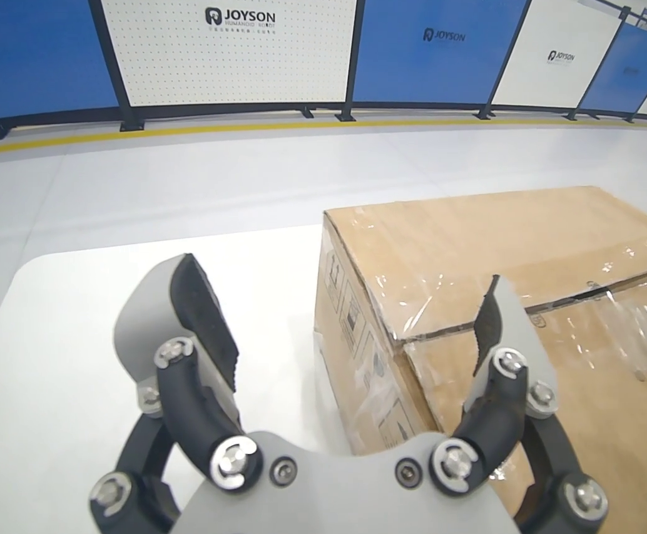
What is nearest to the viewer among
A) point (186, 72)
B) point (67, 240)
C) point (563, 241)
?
point (563, 241)

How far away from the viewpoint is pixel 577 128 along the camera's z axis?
112.48 inches

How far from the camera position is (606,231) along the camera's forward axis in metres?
0.225

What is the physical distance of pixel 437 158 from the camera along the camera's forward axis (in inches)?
80.30

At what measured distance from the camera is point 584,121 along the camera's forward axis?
3084 mm

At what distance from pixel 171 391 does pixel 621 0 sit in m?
5.714

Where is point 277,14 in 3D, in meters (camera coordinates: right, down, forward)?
(-0.290, -1.545, 1.763)

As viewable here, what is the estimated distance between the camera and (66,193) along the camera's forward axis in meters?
1.455

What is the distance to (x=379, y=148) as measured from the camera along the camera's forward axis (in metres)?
2.071

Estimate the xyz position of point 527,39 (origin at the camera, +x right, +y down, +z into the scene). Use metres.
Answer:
(1.792, -2.024, 2.359)

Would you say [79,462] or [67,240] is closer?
[79,462]

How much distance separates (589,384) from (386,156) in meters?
2.042

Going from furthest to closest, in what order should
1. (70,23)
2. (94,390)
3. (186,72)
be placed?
(186,72) > (70,23) > (94,390)

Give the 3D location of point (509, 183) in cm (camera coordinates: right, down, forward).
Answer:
(123.4, -56.0, 187.9)

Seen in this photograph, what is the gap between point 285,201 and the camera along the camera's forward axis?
5.095ft

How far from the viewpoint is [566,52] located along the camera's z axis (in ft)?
8.343

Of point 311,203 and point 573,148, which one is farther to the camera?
point 573,148

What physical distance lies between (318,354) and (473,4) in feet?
9.707

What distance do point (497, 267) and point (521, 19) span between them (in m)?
3.305

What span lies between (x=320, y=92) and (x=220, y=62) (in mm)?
722

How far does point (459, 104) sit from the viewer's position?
264.6 centimetres

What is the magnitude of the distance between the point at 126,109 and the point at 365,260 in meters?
2.308

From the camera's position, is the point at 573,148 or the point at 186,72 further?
the point at 573,148
